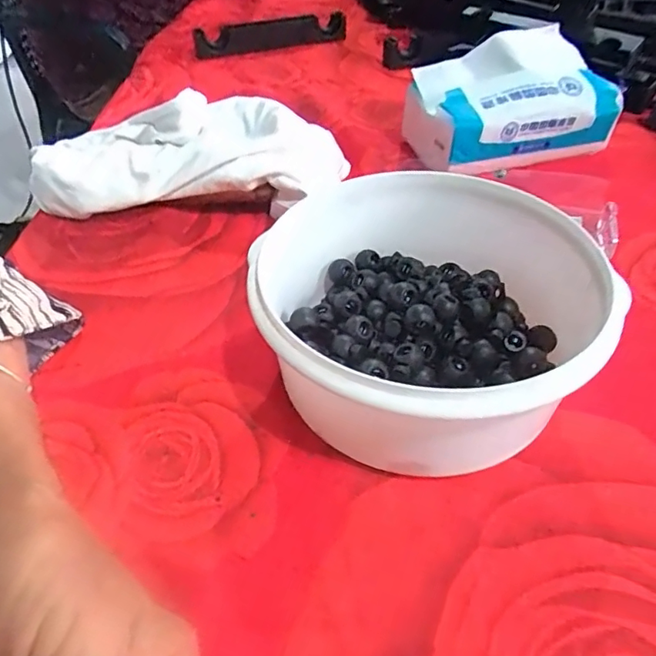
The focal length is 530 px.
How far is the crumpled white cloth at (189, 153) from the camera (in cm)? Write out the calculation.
Opposite edges: (31, 157), (344, 153)
Physical size ≈ 24.6 cm
Apparent size = sqrt((344 - 31)^2 + (157 - 153)^2) = 313 px
Distance = focal length * physical size / apparent size = 530 * 24.6 / 313 = 41.7 cm
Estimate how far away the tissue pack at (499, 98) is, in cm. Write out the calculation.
Opposite edges: (401, 131), (620, 89)
Physical size ≈ 19.0 cm
Apparent size = sqrt((620 - 401)^2 + (131 - 89)^2) = 223 px
Distance = focal length * physical size / apparent size = 530 * 19.0 / 223 = 45.2 cm
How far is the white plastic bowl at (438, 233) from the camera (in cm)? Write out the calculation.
Opposite edges: (247, 303), (631, 303)
Physical size ≈ 19.4 cm
Apparent size = 631 - 247 = 384 px
Distance = focal length * physical size / apparent size = 530 * 19.4 / 384 = 26.8 cm
